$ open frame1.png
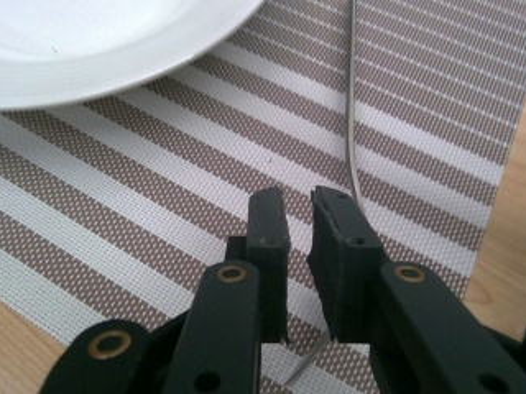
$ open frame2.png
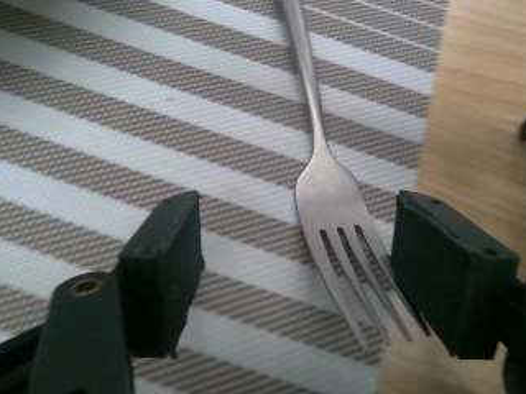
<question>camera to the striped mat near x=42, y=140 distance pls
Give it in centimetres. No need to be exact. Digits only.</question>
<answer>12</answer>
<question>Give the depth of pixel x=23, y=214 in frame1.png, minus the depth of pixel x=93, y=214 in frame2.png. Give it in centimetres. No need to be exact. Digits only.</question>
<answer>3</answer>
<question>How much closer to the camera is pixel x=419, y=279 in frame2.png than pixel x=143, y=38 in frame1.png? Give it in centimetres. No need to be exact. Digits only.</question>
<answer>6</answer>
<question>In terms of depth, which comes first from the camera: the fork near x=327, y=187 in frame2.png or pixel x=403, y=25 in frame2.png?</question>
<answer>fork near x=327, y=187 in frame2.png</answer>
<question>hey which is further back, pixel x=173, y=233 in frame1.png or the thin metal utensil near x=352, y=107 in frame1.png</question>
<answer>thin metal utensil near x=352, y=107 in frame1.png</answer>
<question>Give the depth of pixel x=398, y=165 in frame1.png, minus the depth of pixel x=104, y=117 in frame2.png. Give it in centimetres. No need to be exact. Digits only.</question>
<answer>4</answer>
